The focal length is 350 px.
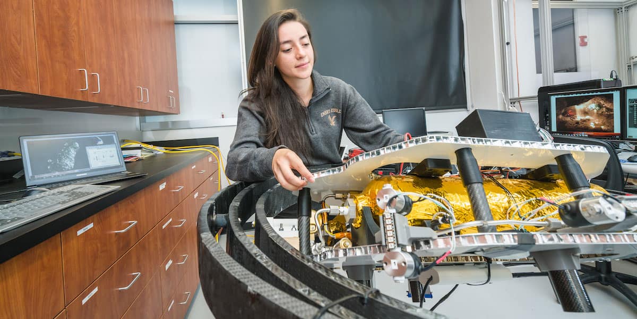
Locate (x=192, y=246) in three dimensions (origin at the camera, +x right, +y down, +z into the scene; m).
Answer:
(-0.83, 0.58, 2.29)

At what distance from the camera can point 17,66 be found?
1166mm

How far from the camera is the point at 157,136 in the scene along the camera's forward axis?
11.1ft

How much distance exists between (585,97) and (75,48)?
2.98 m

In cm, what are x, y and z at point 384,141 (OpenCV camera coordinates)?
(21, -6, 112)

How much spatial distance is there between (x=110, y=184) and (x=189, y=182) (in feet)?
3.13

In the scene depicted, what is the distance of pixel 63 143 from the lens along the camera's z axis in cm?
135

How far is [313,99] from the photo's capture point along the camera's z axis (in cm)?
107

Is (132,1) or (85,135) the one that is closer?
(85,135)

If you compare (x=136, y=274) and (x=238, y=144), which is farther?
(x=136, y=274)

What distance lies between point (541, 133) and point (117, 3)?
2266 millimetres

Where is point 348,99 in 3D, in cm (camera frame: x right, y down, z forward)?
(10, -20, 118)

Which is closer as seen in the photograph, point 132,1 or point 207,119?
point 132,1

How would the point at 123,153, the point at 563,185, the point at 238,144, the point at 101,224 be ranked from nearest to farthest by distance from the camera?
the point at 563,185
the point at 238,144
the point at 101,224
the point at 123,153

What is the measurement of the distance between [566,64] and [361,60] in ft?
6.63

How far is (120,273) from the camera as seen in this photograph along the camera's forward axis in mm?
1181

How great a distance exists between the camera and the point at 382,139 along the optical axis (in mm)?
1128

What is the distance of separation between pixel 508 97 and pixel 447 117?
63 cm

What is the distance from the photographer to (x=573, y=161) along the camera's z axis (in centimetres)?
52

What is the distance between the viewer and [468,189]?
473mm

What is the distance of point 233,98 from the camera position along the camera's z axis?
352cm

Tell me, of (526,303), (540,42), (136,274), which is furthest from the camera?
(540,42)

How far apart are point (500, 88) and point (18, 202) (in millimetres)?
3686
